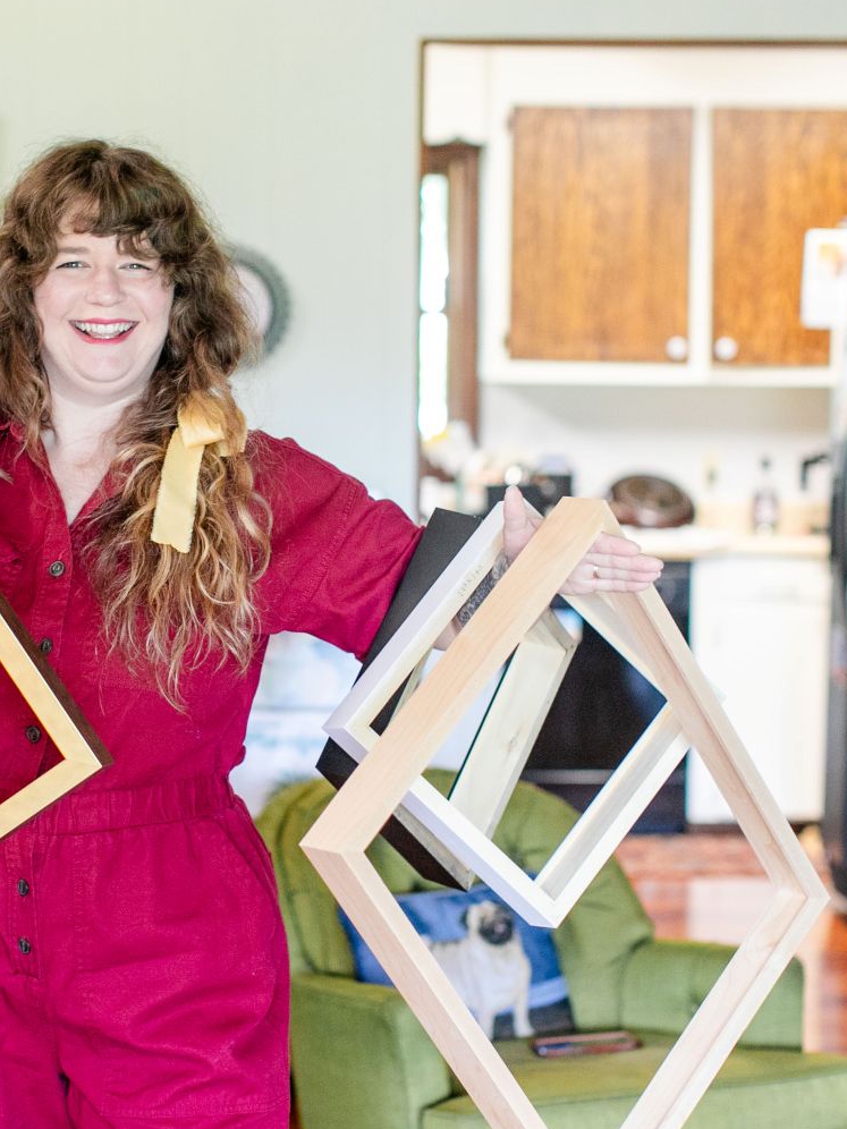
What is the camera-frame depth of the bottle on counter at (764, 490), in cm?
528.5
